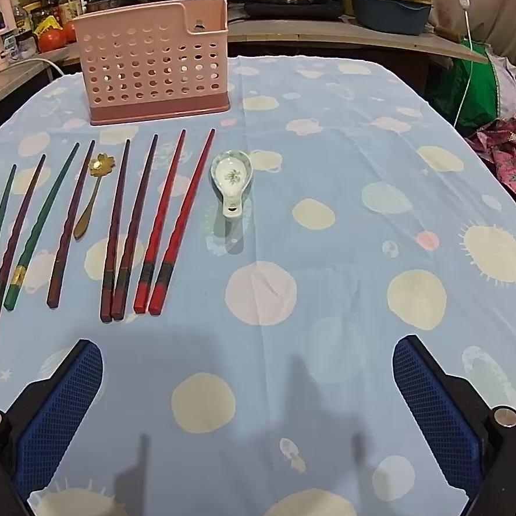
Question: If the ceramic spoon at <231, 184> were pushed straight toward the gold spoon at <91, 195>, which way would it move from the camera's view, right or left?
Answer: Left.

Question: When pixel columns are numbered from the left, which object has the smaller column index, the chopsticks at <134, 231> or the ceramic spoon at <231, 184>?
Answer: The chopsticks.

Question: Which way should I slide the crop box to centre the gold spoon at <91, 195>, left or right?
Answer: Left.

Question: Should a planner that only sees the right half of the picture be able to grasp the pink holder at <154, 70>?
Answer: No.

